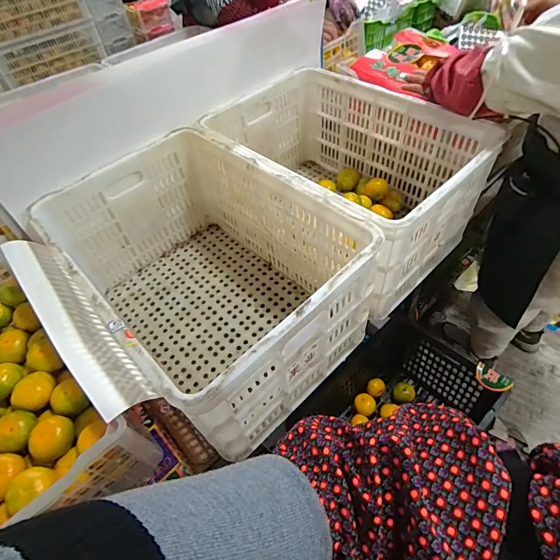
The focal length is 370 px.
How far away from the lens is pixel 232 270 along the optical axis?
1006 millimetres

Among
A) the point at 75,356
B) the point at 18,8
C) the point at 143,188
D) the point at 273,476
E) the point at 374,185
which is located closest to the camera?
the point at 273,476

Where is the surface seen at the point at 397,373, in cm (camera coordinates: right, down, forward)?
(40.2, 32.0, 125.3)

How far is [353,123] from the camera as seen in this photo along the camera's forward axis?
107.8cm

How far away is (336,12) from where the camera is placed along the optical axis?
4.339 ft

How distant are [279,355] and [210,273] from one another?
517 millimetres

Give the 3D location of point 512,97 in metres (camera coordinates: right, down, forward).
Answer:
(0.437, -0.343, 0.686)

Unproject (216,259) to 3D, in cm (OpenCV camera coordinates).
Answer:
(-17.9, -5.9, 104.2)

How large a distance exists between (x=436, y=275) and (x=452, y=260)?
0.081 metres

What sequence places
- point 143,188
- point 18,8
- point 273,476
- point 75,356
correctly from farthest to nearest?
point 18,8
point 143,188
point 75,356
point 273,476

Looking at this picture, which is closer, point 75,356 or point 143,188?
point 75,356

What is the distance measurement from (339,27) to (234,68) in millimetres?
639

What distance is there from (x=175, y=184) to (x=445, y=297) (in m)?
1.418

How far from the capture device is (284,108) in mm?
1105

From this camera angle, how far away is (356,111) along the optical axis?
1042mm

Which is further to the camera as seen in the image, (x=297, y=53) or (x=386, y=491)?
(x=297, y=53)

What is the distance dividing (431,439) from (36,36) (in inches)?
114.94

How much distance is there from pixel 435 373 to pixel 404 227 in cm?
73.1

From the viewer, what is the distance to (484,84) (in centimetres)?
70.2

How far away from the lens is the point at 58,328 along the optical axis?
0.647m

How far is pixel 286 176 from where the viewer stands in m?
0.737

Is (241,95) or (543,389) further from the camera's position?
(543,389)

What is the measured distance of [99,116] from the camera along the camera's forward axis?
82.2cm
